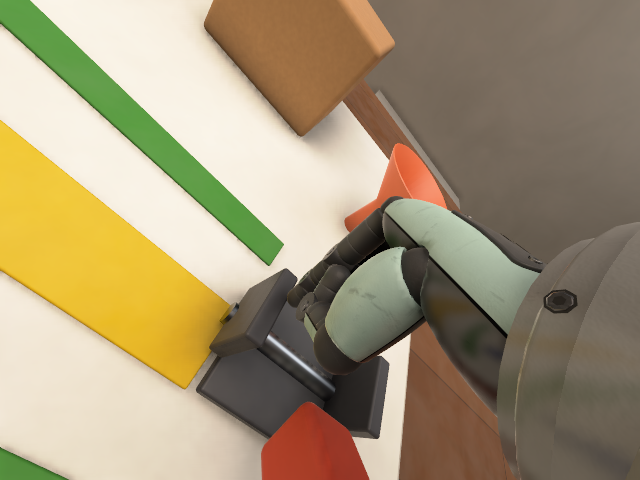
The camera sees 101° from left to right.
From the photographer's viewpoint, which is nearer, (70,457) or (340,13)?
(70,457)

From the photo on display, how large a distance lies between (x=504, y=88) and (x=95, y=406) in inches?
73.64

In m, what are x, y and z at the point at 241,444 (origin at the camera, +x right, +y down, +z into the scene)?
(-0.047, 0.122, 0.159)

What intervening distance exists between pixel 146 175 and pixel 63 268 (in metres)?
0.079

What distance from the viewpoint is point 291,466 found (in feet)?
0.337

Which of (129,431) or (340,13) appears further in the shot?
(340,13)

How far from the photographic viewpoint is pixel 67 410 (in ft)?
0.388

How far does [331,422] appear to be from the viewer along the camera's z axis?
0.123m

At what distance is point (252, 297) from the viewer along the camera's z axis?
0.560 feet

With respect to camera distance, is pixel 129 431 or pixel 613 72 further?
pixel 613 72

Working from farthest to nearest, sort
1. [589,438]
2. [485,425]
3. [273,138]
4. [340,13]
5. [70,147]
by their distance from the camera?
[485,425]
[273,138]
[340,13]
[70,147]
[589,438]

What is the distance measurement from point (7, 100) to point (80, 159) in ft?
0.143

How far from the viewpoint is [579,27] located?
46.30 inches

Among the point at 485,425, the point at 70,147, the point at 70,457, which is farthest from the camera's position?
the point at 485,425

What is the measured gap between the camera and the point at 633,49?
1.164 m

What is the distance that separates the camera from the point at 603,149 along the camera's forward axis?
1.407 m

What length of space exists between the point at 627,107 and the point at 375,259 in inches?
78.90

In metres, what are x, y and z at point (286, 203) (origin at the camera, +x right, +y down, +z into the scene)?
(-0.034, -0.038, 0.273)

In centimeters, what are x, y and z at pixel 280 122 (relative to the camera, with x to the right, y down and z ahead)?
(-4.9, -14.4, 32.5)

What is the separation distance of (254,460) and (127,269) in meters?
0.136

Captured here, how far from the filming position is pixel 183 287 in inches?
6.67

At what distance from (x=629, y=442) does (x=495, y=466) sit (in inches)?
20.55

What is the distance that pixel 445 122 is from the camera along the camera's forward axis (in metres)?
1.567
